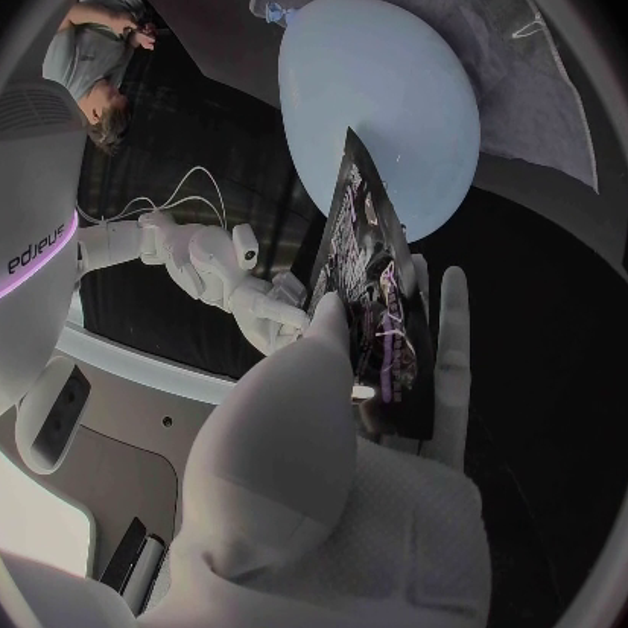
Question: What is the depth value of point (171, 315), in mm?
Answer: about 1219mm

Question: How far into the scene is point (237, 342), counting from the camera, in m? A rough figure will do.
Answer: about 1.39m

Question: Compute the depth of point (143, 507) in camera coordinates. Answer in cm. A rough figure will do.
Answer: about 73cm

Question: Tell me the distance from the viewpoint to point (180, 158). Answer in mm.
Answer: about 851mm

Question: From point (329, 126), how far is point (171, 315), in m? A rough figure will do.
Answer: about 1.49m

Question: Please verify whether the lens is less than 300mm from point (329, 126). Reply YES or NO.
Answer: YES

